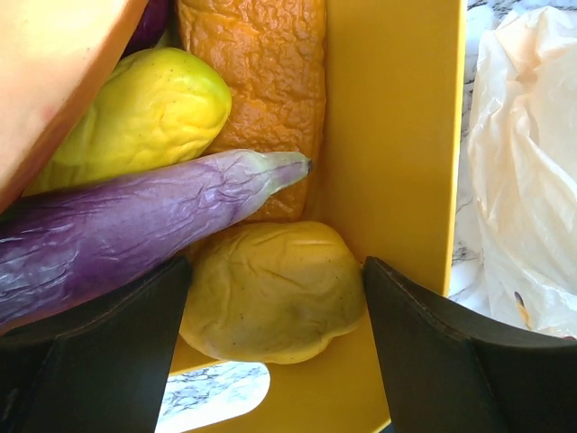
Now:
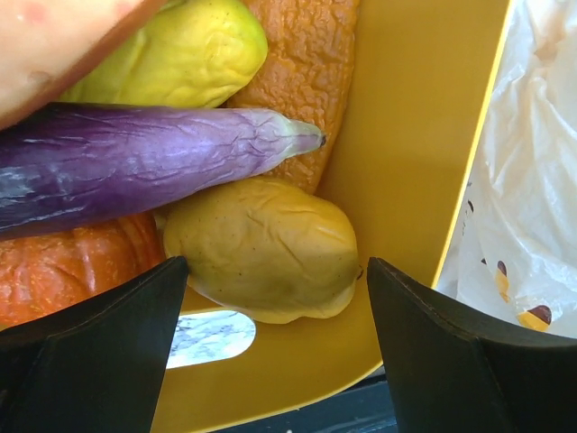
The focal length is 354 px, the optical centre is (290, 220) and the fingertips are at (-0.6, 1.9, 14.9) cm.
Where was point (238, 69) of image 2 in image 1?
[197, 123]
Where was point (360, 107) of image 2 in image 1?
[338, 140]
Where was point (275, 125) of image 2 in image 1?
[245, 165]
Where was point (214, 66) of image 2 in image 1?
[166, 125]
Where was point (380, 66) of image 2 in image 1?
[351, 99]
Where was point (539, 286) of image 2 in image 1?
[559, 317]
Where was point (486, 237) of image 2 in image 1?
[498, 268]
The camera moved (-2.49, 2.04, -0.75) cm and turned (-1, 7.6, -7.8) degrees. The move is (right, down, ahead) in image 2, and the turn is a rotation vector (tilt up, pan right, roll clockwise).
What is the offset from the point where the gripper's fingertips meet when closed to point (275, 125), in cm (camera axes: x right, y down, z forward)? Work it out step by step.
Same point in image 1: (245, 165)
Lens distortion: small
With the camera's turn undone = (245, 165) rotated by (1, -7.6, 7.8) degrees = (205, 148)
Disparity in x = 205 - 275 = -70 px
Pixels from centre = 205 - 290 = -85 px
Depth = (focal length × move right - pixels from centre × move ahead) / disparity = (354 × (-2.49) - (-85) × (-0.75)) / (-70) = (-881.46 - 63.75) / (-70) = -945.21 / (-70) = 13.5 cm
Right of the camera = (x - centre x) × depth / focal length = (275 - 290) × 13.5 / 354 = -0.6 cm
Down from the camera = (y - centre y) × depth / focal length = (125 - 220) × 13.5 / 354 = -3.6 cm
Offset = (right, down, depth) - fingertips = (-0.6, -3.6, 13.5) - (-0.6, 1.9, 14.9) = (0.0, -5.5, -1.4) cm
Between the fingers? no
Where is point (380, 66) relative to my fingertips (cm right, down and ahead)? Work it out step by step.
Same point in image 1: (351, 99)
Lens distortion: small
With the camera's turn undone = (351, 99) rotated by (1, -7.6, 7.8) degrees = (320, 100)
Disparity in x = 320 - 380 = -60 px
Pixels from centre = 320 - 290 = 30 px
Depth = (focal length × move right - pixels from centre × move ahead) / disparity = (354 × (-2.49) - 30 × (-0.75)) / (-60) = (-881.46 - (-22.5)) / (-60) = -858.96 / (-60) = 14.3 cm
Right of the camera = (x - centre x) × depth / focal length = (380 - 290) × 14.3 / 354 = 3.6 cm
Down from the camera = (y - centre y) × depth / focal length = (66 - 220) × 14.3 / 354 = -6.2 cm
Offset = (right, down, depth) - fingertips = (3.6, -6.2, 14.3) - (-0.6, 1.9, 14.9) = (4.2, -8.1, -0.6) cm
Between the fingers? no
